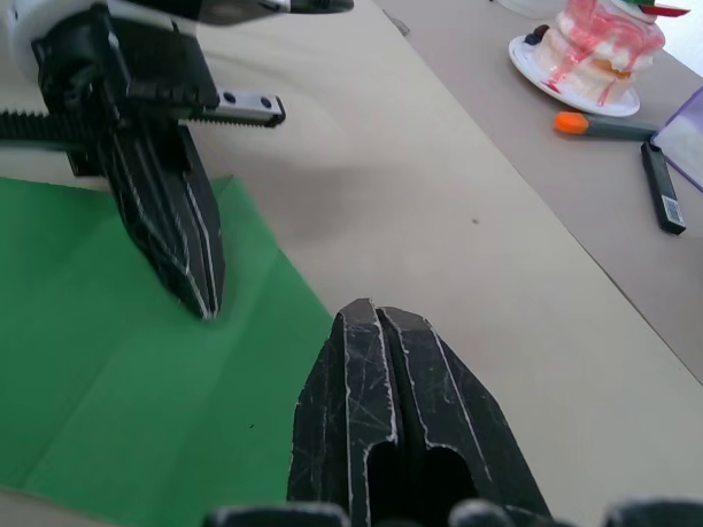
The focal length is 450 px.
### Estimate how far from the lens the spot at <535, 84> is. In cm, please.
37.3

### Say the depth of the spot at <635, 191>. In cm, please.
32.8

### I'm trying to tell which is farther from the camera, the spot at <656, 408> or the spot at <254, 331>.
spot at <656, 408>

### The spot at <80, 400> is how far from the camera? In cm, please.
13.4

